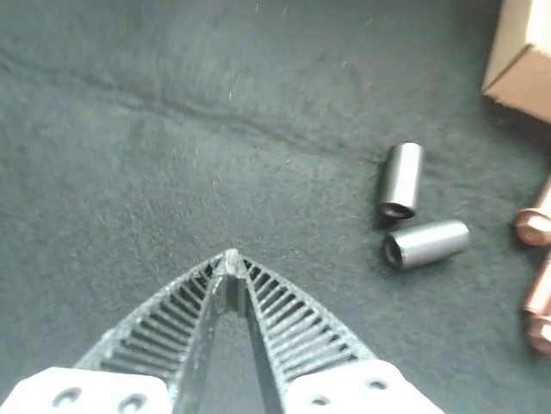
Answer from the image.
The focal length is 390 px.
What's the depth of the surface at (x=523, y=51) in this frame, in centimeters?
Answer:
About 20.1 cm
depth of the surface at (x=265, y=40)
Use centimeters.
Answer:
About 22.2 cm
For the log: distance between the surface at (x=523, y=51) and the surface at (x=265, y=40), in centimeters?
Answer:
About 13.5 cm
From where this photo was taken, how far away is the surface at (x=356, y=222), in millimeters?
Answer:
About 193 mm
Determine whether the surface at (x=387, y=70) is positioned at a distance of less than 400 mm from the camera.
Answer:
Yes
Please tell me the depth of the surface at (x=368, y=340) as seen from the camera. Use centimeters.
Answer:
About 17.5 cm
